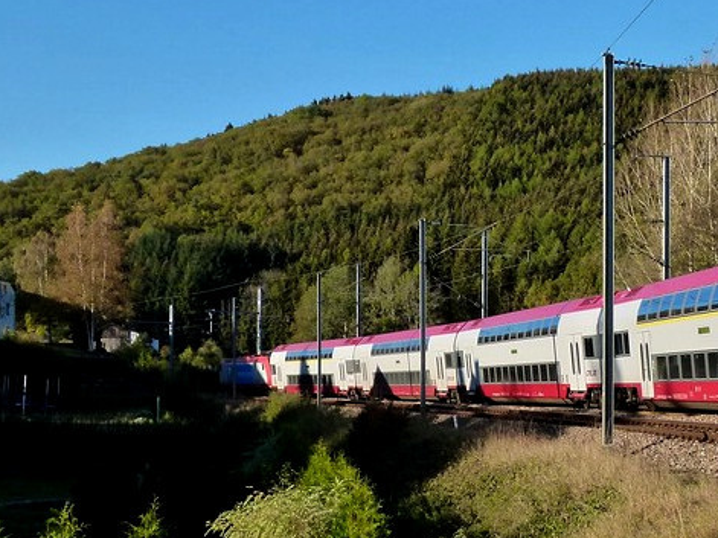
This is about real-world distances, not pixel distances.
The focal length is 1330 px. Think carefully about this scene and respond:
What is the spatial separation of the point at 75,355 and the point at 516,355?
40234 millimetres

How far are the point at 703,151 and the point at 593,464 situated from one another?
36.6 m

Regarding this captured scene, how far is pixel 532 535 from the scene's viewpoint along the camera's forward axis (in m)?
20.0

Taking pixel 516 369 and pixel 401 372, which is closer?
pixel 516 369

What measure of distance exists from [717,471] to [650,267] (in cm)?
3765

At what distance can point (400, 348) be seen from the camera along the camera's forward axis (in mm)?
58697

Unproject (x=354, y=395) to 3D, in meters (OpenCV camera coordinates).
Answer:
(-0.19, 6.37, 67.69)

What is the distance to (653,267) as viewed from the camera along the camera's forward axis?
188 feet

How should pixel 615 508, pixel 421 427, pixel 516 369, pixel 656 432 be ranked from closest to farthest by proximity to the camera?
pixel 615 508 < pixel 656 432 < pixel 421 427 < pixel 516 369

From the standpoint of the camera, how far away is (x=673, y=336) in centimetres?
3208

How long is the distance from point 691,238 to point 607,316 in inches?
1161

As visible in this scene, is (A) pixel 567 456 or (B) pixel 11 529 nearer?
(A) pixel 567 456

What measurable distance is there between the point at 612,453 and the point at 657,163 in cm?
4007

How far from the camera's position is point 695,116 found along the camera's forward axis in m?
54.6

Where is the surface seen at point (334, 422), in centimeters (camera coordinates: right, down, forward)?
(-69, 456, 3984)

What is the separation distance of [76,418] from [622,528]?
44167 mm

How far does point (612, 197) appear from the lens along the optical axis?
88.5 ft

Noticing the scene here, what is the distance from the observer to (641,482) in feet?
60.2

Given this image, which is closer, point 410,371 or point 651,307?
point 651,307

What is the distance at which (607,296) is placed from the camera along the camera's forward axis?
26.1m

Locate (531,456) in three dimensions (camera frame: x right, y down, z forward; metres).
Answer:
(3.08, 3.34, 23.68)

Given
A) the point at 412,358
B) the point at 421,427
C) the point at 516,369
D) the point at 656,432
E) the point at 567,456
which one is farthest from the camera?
the point at 412,358

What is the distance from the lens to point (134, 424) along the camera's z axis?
51.1m
